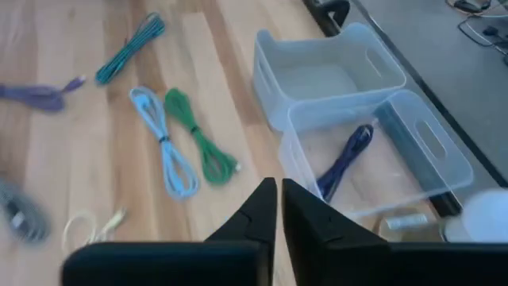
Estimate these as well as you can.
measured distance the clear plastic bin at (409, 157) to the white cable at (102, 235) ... 39.6 cm
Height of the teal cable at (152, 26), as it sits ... 1.5 cm
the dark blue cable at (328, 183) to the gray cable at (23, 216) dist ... 33.4 cm
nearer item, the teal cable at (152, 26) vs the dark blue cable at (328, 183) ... the dark blue cable
